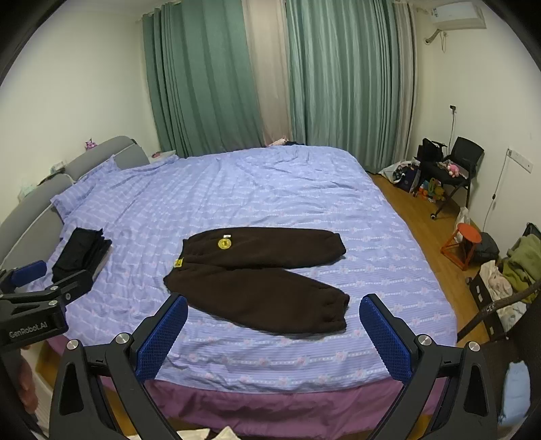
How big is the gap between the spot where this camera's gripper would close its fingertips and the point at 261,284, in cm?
41.8

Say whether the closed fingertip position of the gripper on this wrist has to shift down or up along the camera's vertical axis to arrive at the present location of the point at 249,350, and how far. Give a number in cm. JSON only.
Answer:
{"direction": "down", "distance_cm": 22.9}

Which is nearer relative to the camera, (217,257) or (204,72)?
(217,257)

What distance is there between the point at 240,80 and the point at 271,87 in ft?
1.243

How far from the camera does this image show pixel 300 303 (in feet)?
1.572

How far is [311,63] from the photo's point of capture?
1.766 metres

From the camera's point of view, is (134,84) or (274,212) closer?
(274,212)

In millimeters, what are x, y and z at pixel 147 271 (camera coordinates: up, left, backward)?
(-141, 430, -629)

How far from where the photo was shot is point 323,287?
515mm

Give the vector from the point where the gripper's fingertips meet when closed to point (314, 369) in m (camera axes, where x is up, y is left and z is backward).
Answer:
(-0.262, -0.095, -0.246)

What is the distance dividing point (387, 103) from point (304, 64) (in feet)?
3.669

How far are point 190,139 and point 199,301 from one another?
2.518 metres

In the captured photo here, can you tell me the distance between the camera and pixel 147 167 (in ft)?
4.849

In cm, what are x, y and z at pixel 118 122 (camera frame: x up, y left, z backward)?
(126.4, 175.4, -167.8)

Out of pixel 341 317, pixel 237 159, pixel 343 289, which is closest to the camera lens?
pixel 341 317

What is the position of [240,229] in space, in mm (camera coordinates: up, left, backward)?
(8, 108, -741)

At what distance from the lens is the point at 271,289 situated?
0.522 m

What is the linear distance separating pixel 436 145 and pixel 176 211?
2.599 m

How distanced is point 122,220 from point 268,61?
222.6cm

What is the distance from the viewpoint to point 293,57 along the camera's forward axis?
1743mm

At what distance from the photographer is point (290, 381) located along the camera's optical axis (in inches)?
14.39

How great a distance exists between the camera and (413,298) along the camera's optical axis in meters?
0.474

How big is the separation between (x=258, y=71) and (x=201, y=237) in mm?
2219

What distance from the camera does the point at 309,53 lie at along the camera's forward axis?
169.4cm

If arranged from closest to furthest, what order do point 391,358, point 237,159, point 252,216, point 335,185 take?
point 391,358, point 252,216, point 335,185, point 237,159

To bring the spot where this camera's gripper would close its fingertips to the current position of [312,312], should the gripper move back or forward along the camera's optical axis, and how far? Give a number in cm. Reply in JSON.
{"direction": "forward", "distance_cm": 31.9}

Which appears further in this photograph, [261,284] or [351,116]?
[351,116]
